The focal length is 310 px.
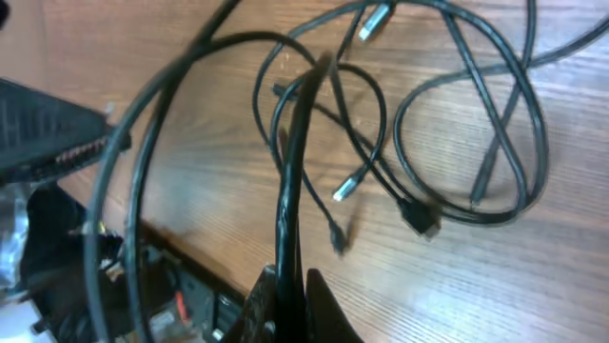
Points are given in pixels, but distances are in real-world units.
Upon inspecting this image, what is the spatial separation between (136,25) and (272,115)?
299 millimetres

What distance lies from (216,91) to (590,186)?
13.54 inches

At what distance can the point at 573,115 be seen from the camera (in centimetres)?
18.1

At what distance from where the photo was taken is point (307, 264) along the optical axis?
0.32 metres

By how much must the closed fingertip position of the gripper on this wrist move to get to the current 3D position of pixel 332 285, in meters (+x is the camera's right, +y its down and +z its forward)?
(0.030, 0.079, 0.208)

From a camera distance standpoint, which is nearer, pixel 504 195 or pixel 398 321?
pixel 504 195

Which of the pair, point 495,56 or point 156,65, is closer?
point 495,56

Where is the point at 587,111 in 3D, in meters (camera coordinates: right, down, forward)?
(0.165, -0.033, 0.177)

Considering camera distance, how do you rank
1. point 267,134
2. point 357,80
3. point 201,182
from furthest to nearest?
point 201,182 > point 267,134 > point 357,80

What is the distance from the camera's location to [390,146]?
0.25 meters

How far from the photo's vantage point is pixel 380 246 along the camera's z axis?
26.7cm

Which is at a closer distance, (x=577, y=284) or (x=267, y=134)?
(x=577, y=284)

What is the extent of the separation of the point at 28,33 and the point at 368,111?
83.0cm

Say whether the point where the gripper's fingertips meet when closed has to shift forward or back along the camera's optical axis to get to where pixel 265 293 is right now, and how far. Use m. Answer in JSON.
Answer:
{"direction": "back", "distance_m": 0.021}

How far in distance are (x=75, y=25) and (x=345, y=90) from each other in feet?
1.97

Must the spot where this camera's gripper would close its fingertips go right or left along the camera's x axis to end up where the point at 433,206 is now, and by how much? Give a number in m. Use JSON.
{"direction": "right", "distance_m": 0.101}

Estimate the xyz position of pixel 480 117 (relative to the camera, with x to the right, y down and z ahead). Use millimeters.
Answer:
(122, -35, 209)

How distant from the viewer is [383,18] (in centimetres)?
23.2

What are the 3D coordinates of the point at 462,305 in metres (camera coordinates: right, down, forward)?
(0.122, 0.103, 0.232)

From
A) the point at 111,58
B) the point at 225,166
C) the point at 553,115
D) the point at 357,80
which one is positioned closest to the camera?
the point at 553,115

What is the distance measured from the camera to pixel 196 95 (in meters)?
0.39

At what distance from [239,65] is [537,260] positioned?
12.35 inches

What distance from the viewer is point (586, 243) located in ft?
0.61

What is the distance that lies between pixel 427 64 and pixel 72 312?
40.4 cm

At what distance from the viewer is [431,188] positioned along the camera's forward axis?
23.4 cm

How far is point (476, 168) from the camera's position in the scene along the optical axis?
0.21 meters

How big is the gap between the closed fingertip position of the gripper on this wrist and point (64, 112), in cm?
16.5
